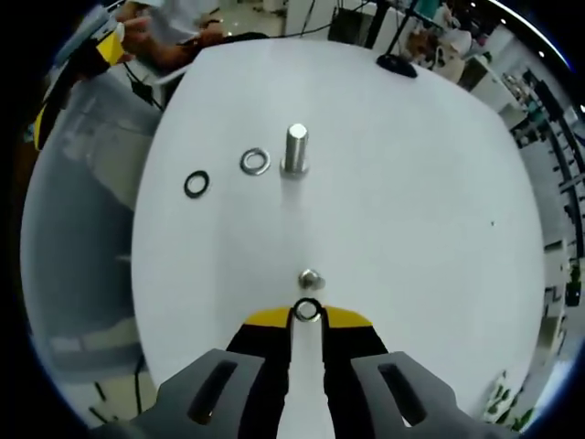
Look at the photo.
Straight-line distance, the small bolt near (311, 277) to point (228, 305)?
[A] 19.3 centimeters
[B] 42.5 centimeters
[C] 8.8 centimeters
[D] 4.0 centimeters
[C]
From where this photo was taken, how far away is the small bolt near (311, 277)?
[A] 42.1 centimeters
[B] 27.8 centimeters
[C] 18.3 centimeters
[C]
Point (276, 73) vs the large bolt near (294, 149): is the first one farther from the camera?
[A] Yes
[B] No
[A]
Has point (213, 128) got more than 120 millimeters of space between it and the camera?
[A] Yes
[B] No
[A]
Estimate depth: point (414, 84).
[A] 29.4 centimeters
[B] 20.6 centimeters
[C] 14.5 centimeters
[A]
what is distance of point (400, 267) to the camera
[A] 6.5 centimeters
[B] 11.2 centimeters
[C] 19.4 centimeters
[C]
